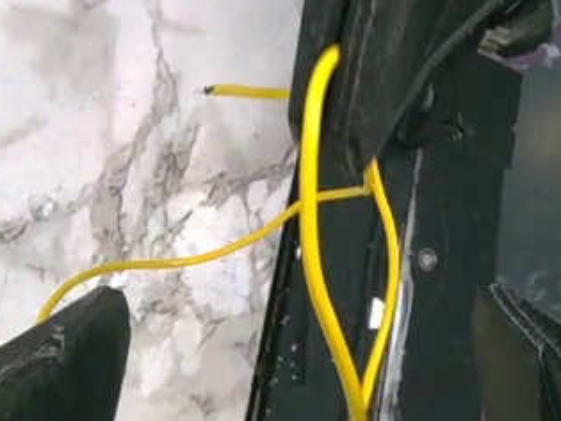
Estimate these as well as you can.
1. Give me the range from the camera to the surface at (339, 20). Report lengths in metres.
around 0.141 metres
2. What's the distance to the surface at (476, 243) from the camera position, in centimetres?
around 43.4 centimetres
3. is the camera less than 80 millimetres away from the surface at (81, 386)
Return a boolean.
false
